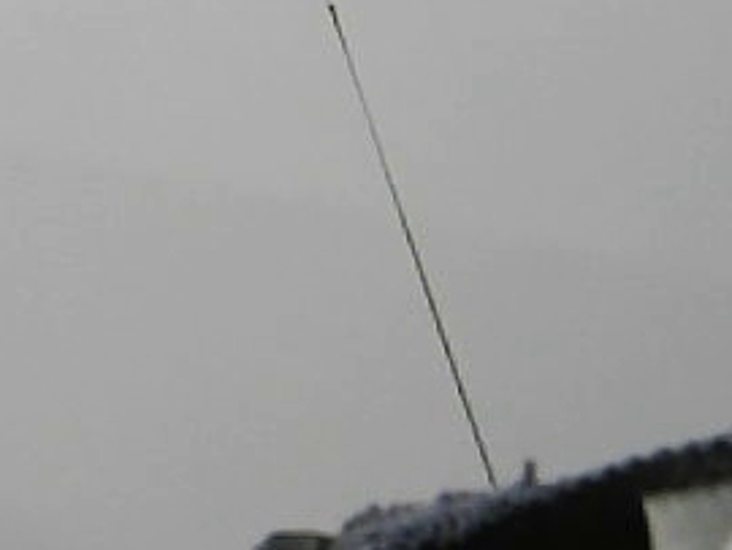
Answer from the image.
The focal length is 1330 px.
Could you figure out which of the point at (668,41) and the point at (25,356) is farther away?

The point at (668,41).

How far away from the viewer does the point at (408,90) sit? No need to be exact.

68 cm.

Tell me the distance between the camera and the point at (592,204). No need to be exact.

69 cm.

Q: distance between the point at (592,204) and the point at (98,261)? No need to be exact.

25 cm.

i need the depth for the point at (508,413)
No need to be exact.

65 cm.

